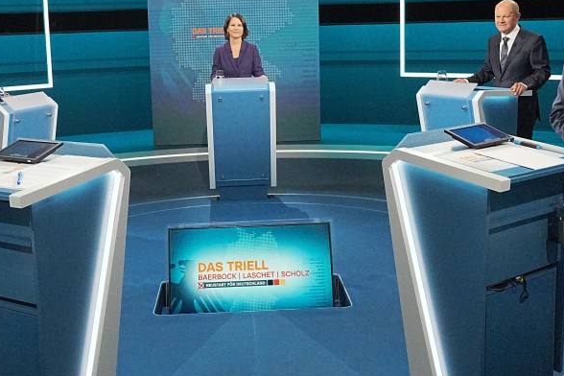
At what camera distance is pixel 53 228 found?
2202 mm

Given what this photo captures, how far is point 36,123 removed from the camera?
5.05 meters

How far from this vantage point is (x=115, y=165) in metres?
2.44

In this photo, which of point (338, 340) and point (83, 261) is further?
point (338, 340)

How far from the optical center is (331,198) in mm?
5863

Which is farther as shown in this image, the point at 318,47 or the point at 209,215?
the point at 318,47

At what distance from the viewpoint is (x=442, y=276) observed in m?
2.52

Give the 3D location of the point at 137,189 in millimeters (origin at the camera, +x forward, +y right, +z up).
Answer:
(6215, -1389, 0)

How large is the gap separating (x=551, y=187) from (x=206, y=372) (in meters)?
1.66

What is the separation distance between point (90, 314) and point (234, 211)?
10.00ft

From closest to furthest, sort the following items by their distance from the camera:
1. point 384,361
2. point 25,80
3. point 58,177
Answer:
1. point 58,177
2. point 384,361
3. point 25,80

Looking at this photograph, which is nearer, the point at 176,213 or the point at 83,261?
the point at 83,261

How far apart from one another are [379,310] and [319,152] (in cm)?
416

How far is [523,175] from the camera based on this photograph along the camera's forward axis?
7.17 ft

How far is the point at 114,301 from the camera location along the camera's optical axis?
254 cm

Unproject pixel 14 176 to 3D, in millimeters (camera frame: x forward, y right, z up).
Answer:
(2205, -919, 42)

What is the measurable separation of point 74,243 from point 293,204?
341cm

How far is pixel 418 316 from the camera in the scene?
2.63m

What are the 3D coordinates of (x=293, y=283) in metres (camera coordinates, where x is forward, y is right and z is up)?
(3.70, 0.05, -0.51)

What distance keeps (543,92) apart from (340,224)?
4.49m

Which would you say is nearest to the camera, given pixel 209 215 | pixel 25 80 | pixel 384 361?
pixel 384 361

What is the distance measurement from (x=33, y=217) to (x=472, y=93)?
349 cm

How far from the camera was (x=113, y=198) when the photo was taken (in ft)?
8.12
